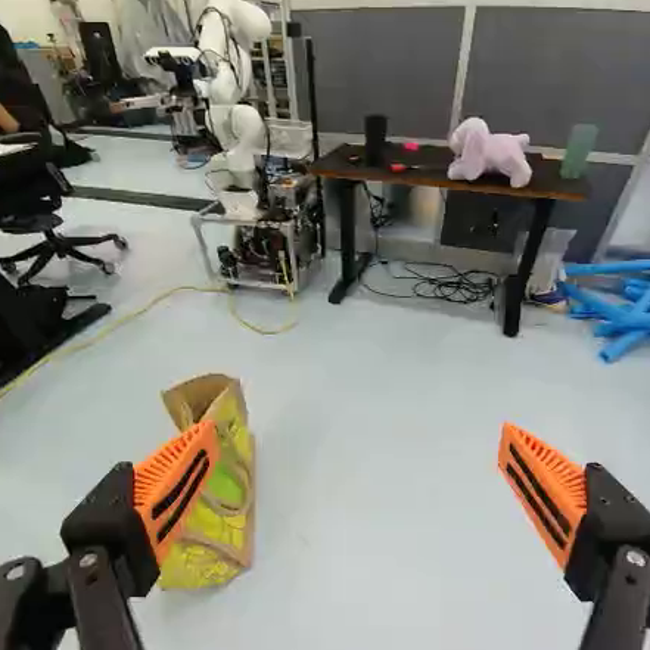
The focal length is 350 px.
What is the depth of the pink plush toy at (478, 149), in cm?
120.9
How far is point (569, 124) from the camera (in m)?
1.542
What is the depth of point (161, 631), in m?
0.801
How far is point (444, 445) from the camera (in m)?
1.190
